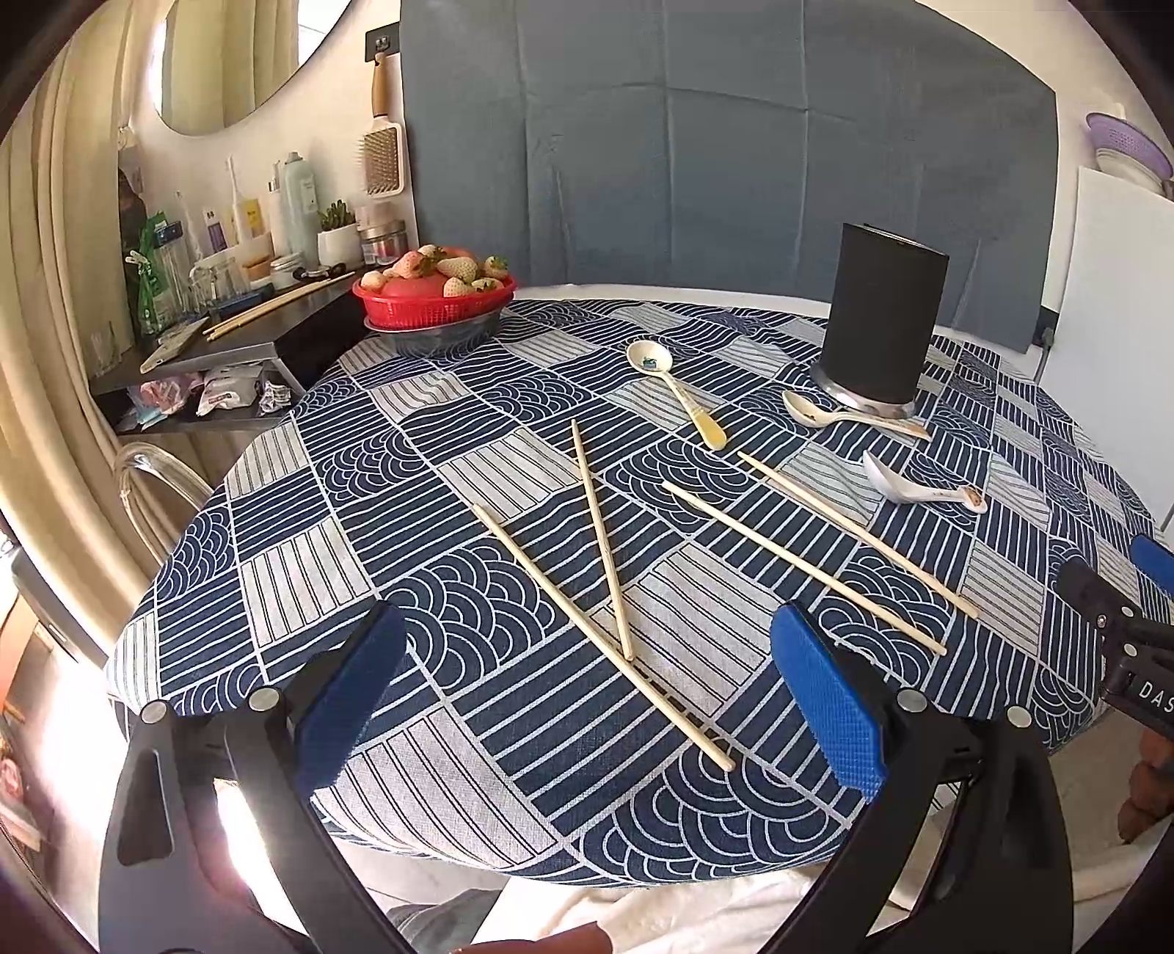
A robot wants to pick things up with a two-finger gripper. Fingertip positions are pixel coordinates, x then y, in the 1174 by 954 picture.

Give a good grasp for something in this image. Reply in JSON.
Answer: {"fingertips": [[675, 422], [716, 418]]}

